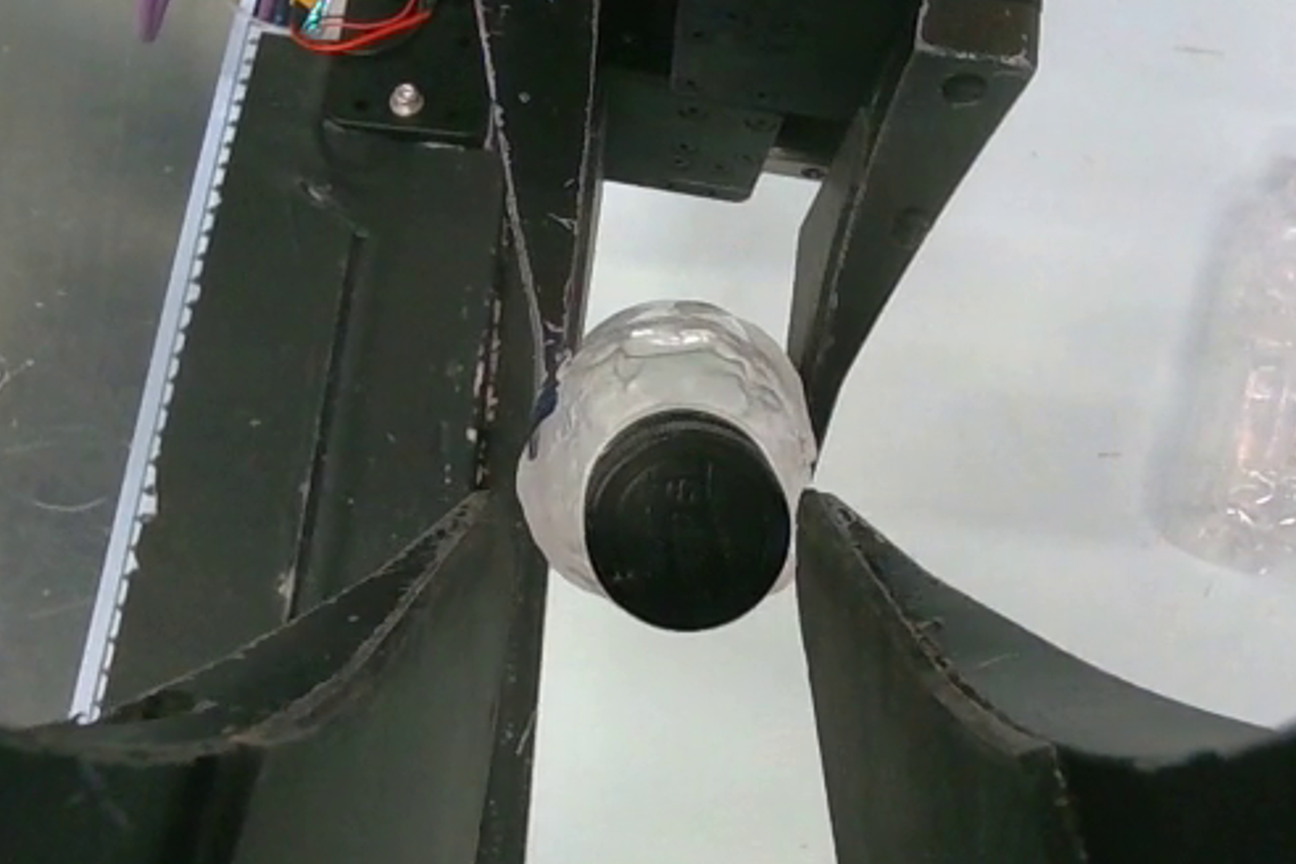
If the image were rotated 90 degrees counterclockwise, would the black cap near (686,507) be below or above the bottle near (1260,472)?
below
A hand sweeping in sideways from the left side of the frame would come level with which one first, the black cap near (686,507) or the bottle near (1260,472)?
the black cap
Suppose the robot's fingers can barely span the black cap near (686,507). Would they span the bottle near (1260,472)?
no
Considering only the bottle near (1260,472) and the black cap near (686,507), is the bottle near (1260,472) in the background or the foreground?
the background
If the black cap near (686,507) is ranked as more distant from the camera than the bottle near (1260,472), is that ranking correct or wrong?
wrong
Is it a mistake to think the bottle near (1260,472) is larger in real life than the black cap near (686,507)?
no
